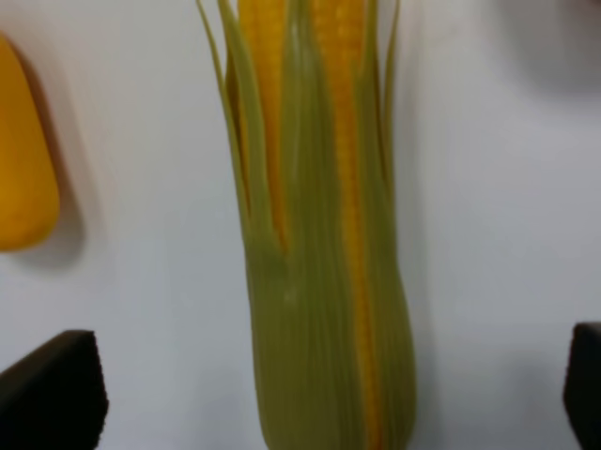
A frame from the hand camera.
depth of the surface at 127,328
(in inches)
Answer: 8.9 inches
How far is the surface at 185,370 from me, looking through this camera? (in inches)
Answer: 8.5 inches
In this photo, does the surface at 153,183 lie less than 4 inches from the point the shot was taken from?
Answer: No
So which is further, the surface at 138,87 or the surface at 341,36?
Answer: The surface at 138,87
how far is the surface at 138,87 from the surface at 185,370 in real life
(in inches)
Answer: 4.2 inches
